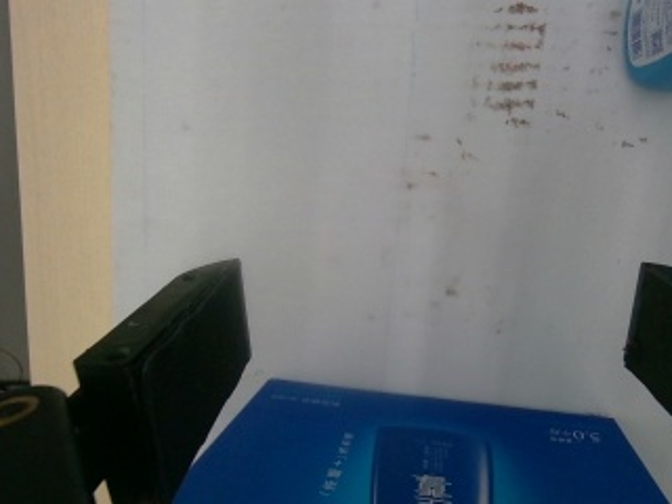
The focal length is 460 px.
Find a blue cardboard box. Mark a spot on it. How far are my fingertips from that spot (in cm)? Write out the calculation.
Where the fingertips would meet: pixel (429, 282), depth ≈ 11.4 cm
Blue cardboard box: pixel (330, 446), depth ≈ 25.4 cm
Ahead = object depth − fingertip depth = 25.4 − 11.4 = 14.0 cm
Right of the fingertips ≈ -4.3 cm
Down from the fingertips ≈ 10.1 cm
Distance = √(ahead² + right² + down²) = √(14.0² + (-4.3)² + 10.1²) = 17.8 cm
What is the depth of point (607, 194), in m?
0.286
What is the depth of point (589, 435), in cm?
28.6
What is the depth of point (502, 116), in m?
0.284
